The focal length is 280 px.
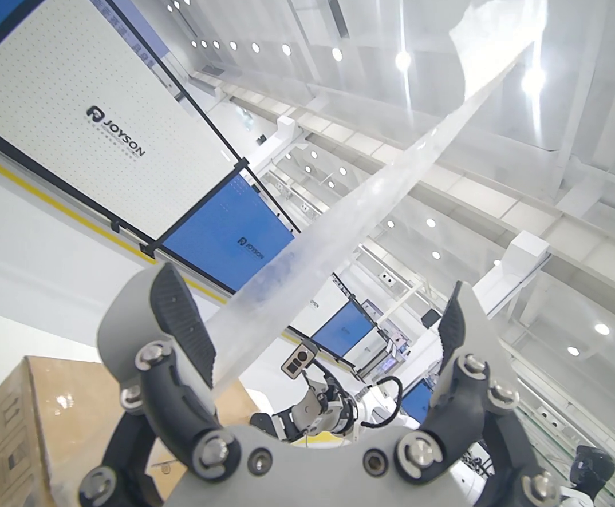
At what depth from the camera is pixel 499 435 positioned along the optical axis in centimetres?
6.7

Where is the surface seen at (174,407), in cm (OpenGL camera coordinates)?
(-3.4, -3.9, -6.7)

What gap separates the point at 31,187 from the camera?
1.71m

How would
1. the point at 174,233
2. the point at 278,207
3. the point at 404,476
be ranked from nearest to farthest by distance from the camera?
1. the point at 404,476
2. the point at 174,233
3. the point at 278,207

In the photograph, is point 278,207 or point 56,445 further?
point 278,207

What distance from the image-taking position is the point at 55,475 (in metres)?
0.17

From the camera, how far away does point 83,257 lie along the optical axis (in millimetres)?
1676

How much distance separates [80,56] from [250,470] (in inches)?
91.73

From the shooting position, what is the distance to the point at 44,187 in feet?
6.00

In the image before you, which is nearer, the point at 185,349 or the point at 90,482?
the point at 90,482

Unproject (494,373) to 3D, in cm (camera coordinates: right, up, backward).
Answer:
(5.6, -3.6, -7.6)

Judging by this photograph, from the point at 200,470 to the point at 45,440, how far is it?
0.23 m

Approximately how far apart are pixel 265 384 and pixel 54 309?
1675mm

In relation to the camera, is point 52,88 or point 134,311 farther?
point 52,88

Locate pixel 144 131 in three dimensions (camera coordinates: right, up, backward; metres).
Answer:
(-1.137, 0.849, -1.948)

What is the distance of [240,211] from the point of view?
2.65 metres

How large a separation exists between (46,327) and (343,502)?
1.61 meters

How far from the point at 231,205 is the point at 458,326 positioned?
2.63m

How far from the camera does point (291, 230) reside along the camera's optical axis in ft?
10.18

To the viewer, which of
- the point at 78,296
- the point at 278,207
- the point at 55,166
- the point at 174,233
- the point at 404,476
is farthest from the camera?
the point at 278,207

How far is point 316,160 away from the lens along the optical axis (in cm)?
728.7

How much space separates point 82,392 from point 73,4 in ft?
7.19

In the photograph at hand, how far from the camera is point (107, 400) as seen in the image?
24.5 centimetres
